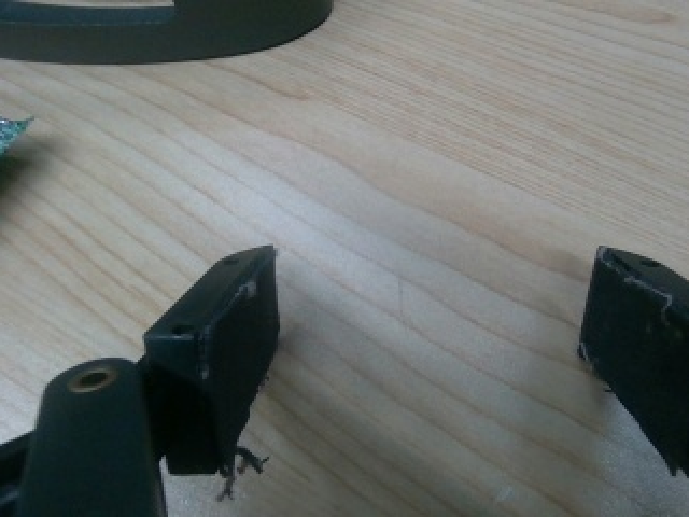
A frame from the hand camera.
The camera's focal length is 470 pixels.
For this image, determine the depth of the point at (375,218). Answer: 12.3 cm
For this image, determine the depth of the point at (246,462). Answer: 9.6 cm
For this image, determine the depth of the point at (336,52). Answer: 15.6 cm
